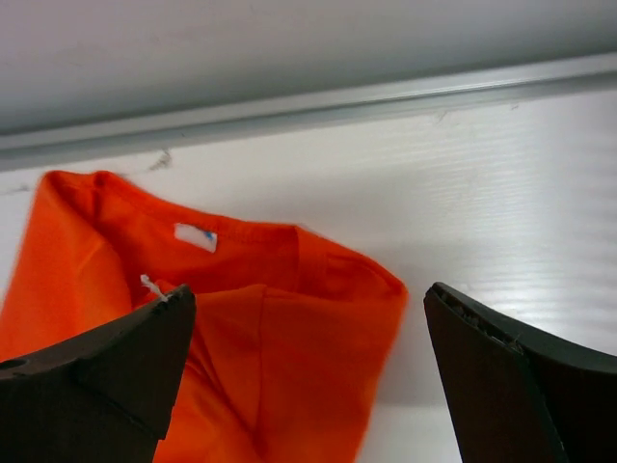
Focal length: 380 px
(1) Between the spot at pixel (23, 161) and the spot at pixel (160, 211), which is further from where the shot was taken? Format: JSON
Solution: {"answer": "spot at pixel (23, 161)"}
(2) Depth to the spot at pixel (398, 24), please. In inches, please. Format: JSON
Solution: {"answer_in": 8.2}
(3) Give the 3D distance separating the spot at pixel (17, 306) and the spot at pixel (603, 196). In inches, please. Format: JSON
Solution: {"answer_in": 14.0}
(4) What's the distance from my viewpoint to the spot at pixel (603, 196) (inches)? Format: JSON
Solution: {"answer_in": 7.3}
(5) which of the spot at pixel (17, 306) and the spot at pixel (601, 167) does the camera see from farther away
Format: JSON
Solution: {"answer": "spot at pixel (17, 306)"}
